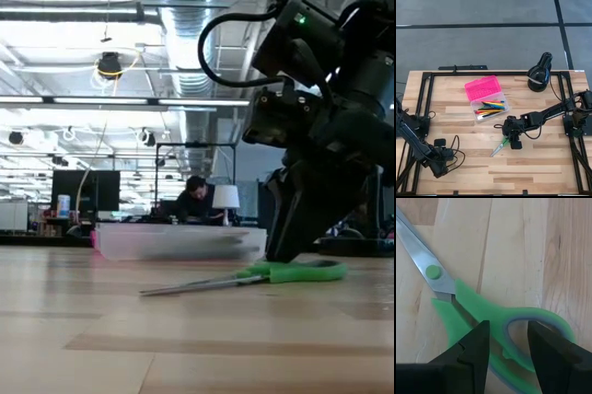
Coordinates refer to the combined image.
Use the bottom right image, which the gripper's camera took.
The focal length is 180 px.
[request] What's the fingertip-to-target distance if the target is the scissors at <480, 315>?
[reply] About 22 mm.
